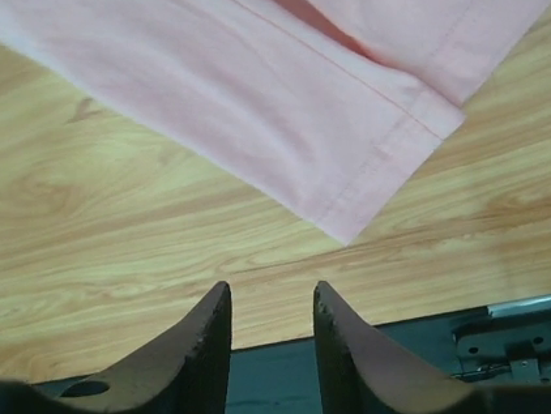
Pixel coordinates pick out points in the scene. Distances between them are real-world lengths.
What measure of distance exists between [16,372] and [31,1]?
0.325 metres

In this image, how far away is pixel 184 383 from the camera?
0.077 meters

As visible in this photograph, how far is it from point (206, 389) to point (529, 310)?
0.293 m

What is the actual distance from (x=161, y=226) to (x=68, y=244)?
0.074 meters

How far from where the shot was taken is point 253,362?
382mm

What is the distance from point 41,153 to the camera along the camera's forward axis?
313 mm

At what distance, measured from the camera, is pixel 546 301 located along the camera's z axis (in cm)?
31.6

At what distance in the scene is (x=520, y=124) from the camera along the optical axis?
0.261 m

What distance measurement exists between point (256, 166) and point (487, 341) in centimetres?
19.3

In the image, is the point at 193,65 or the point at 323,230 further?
the point at 323,230

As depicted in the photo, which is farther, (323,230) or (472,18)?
(323,230)

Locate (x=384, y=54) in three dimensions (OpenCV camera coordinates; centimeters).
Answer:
(5.4, -7.5, 25.1)

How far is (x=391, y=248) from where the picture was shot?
1.027 ft

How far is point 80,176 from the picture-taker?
1.042 ft

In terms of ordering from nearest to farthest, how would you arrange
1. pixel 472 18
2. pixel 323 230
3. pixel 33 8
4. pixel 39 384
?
1. pixel 472 18
2. pixel 33 8
3. pixel 323 230
4. pixel 39 384

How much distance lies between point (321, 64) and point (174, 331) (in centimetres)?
18.7

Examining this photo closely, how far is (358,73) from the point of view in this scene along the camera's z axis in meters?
0.253

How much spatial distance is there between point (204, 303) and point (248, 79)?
0.173m

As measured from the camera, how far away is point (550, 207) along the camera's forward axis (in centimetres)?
28.2

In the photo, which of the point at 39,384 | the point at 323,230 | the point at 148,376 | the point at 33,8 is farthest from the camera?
the point at 39,384

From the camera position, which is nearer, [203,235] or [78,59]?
[78,59]

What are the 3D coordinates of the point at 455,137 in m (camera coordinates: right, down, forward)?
(0.095, -0.037, 0.270)

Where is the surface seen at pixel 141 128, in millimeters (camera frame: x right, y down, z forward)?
(-77, -45, 294)
